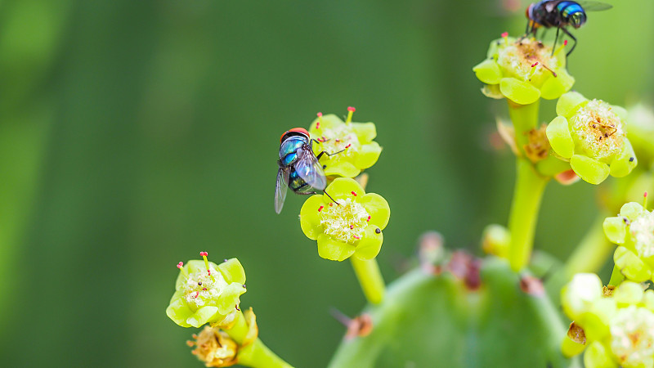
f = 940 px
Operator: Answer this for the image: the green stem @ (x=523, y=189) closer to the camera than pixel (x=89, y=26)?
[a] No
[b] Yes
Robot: b
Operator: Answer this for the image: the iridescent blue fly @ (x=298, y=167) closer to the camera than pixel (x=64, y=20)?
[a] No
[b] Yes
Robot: b
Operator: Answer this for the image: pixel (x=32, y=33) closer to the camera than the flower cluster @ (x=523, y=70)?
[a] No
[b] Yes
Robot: a
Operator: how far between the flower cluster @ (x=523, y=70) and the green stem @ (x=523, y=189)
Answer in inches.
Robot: 0.6 in
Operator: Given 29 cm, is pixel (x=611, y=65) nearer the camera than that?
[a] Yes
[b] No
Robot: a
